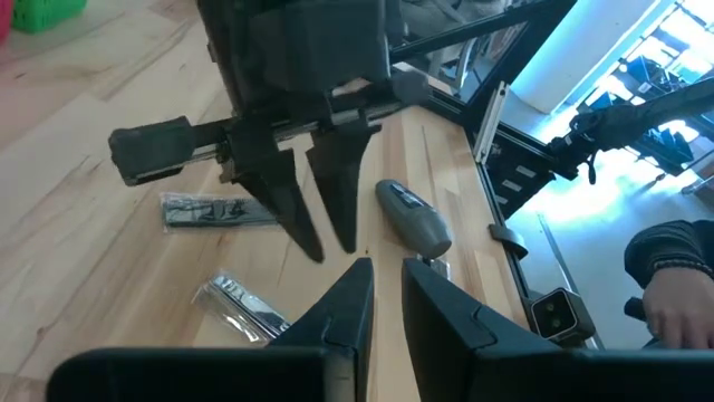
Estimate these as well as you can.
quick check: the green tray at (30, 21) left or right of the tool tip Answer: left
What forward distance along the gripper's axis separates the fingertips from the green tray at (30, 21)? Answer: 28.7 centimetres
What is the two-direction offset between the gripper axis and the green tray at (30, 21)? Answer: 32.8 centimetres left, 10.3 centimetres up
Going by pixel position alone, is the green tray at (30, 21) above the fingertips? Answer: yes
